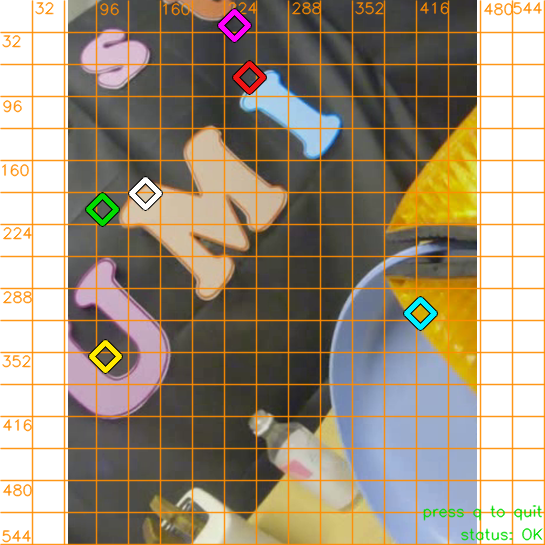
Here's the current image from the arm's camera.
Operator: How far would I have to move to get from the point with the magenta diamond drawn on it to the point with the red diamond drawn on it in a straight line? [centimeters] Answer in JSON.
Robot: {"value_cm": 23.3}
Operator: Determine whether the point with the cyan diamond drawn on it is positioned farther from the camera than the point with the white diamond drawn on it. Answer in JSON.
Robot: {"value": false}
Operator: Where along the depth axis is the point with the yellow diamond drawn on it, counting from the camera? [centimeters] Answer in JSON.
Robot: {"value_cm": 73.7}
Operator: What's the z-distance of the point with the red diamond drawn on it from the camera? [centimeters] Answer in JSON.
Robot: {"value_cm": 95.2}
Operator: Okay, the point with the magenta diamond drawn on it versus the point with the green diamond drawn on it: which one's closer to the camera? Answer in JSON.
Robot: {"value": "point with the green diamond drawn on it"}
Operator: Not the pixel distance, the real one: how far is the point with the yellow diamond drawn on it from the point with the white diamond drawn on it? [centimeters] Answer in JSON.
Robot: {"value_cm": 38.0}
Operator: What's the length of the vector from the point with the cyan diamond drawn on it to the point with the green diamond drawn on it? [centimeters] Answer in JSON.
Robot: {"value_cm": 86.1}
